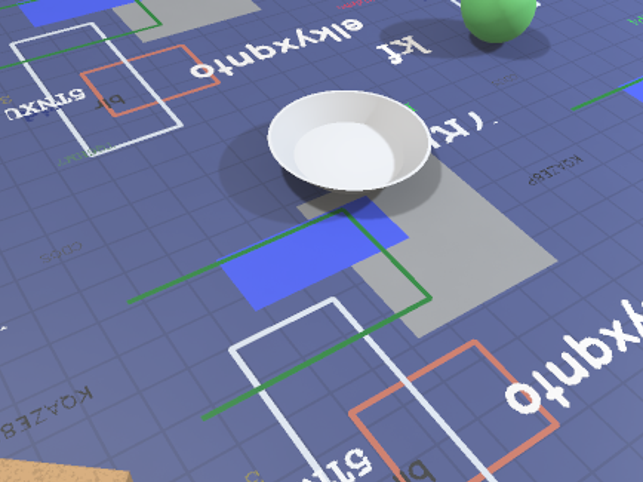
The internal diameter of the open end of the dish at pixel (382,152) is 9.7 cm.
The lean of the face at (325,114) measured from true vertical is 45°.
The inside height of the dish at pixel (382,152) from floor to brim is 1.4 cm.
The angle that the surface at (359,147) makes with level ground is 0°.
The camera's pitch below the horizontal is 45°.
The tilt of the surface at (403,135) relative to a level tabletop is 44°.
